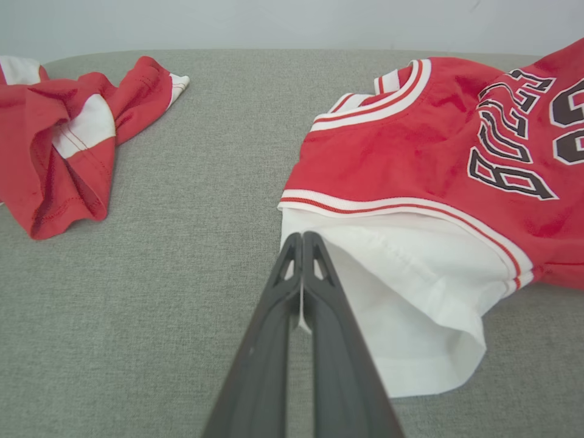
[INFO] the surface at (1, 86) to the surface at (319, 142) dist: 27 centimetres
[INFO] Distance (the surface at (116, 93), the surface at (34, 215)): 12 centimetres
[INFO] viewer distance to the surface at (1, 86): 24 centimetres
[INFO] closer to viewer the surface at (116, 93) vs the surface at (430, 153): the surface at (430, 153)
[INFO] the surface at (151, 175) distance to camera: 22 centimetres
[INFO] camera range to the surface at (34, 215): 19 centimetres
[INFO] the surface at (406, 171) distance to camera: 20 centimetres
